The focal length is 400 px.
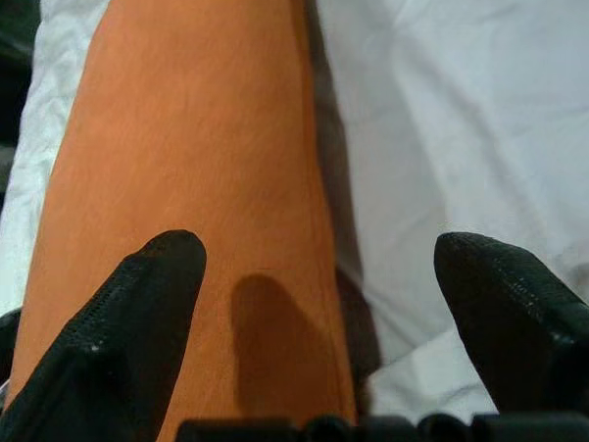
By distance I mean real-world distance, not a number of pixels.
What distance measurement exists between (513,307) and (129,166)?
14.6cm

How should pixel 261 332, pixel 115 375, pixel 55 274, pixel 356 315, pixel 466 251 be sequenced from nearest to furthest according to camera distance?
pixel 115 375
pixel 466 251
pixel 261 332
pixel 55 274
pixel 356 315

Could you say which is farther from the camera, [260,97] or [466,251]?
[260,97]

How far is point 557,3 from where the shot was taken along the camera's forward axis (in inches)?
6.42

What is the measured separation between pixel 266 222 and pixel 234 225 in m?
0.011

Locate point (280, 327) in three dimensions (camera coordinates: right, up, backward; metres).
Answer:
(-0.005, -0.034, -0.127)

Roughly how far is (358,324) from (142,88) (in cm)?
14.8

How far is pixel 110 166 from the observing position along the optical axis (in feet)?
0.551

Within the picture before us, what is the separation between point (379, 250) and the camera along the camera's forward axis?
19.2cm

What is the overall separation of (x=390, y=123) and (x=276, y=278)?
11.5 centimetres

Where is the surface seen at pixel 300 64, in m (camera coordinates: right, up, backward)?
(0.003, 0.081, -0.204)

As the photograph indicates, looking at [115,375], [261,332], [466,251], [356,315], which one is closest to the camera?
[115,375]

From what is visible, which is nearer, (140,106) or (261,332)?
(261,332)

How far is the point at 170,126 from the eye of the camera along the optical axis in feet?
0.532

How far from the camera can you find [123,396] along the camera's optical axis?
63 millimetres

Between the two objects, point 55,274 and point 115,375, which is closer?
point 115,375

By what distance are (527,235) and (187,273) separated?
12.7 cm

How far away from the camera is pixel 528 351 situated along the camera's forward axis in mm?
67

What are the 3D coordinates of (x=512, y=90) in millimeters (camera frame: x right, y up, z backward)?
(92, 55, -167)

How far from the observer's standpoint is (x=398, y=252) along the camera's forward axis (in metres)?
0.185

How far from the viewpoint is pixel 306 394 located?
120 millimetres

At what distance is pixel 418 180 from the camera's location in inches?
7.39

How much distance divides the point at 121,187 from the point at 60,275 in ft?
0.136
